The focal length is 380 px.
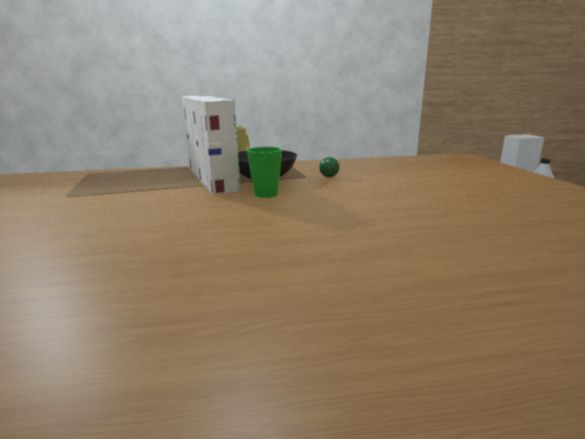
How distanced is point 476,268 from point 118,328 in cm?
40.6

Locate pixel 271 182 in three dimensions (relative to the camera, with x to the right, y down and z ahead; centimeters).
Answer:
(-4.0, -7.2, 73.7)

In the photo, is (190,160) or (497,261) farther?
(190,160)

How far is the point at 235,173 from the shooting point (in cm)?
77.3

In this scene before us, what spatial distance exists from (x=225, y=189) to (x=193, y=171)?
222mm

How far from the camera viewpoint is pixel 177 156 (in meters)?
1.378

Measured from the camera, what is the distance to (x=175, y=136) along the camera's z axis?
135.3cm

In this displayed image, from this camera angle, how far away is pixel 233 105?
2.391 feet

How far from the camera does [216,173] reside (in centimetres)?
75.6

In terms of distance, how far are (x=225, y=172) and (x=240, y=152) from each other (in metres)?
0.186

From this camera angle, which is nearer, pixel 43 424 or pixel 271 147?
pixel 43 424

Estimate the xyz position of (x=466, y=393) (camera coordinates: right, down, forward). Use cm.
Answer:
(12.8, 12.8, 27.8)

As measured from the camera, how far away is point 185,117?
0.947 metres

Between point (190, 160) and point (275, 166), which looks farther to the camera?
point (190, 160)

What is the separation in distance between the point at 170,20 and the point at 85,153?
538 millimetres

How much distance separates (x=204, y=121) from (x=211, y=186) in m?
0.128

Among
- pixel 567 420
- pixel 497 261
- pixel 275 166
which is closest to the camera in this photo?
pixel 567 420

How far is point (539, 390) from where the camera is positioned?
279 mm

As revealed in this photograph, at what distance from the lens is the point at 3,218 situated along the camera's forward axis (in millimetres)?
655

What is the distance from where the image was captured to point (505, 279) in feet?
1.426

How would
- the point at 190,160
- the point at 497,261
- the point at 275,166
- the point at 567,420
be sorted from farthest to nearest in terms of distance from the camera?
the point at 190,160 → the point at 275,166 → the point at 497,261 → the point at 567,420

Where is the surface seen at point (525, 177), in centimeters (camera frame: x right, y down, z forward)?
(53.9, -9.6, 87.4)

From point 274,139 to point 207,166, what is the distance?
67.1cm
